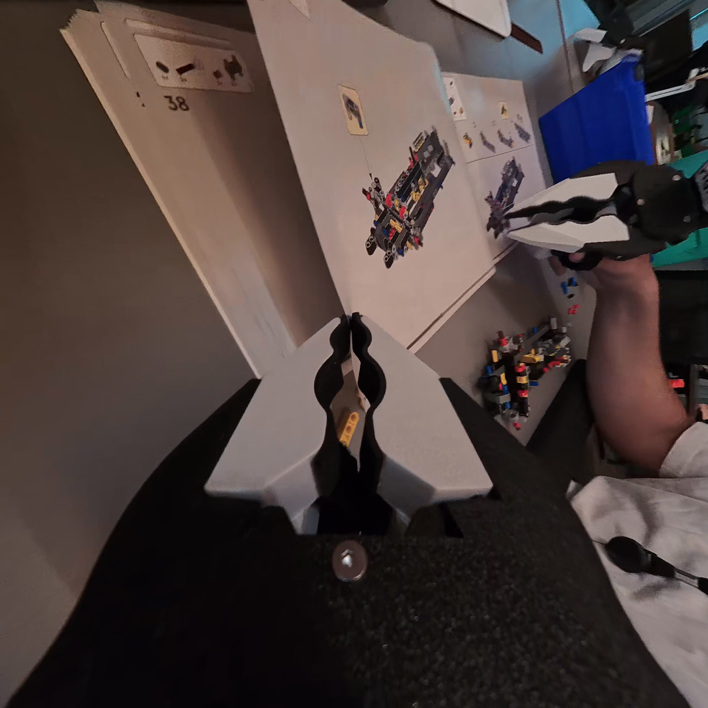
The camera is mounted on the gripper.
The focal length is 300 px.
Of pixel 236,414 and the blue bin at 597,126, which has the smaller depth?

Pretty sure it's pixel 236,414.

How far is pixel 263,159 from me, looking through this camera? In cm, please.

Somewhere near 17cm.

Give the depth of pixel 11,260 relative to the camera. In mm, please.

Close to 106mm.

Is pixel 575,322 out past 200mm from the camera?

Yes.

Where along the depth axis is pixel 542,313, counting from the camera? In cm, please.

Looks like 43cm.

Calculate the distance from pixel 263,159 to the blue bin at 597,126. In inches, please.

It comes to 20in.

